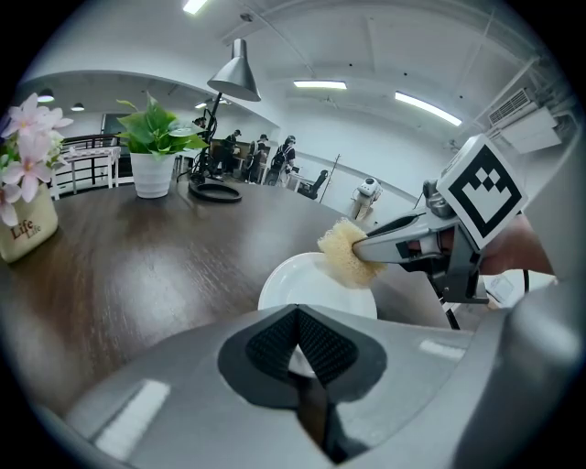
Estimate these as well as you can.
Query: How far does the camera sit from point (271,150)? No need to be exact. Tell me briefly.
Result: From the viewpoint of this photo, point (271,150) is 4.2 m away.
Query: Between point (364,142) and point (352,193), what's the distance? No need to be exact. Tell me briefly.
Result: As the crow flies, point (364,142) to point (352,193) is 1.4 m.
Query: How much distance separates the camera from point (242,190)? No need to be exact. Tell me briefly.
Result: The depth of point (242,190) is 0.5 m.
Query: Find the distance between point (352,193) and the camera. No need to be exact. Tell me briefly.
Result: The estimated depth of point (352,193) from the camera is 3.5 m.
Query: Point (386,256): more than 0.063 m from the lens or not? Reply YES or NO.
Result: YES
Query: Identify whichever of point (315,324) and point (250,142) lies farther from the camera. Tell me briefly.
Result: Given point (315,324) and point (250,142), the farther one from the lens is point (250,142).
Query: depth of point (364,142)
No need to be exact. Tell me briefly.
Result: The distance between the lens and point (364,142) is 2.9 m.
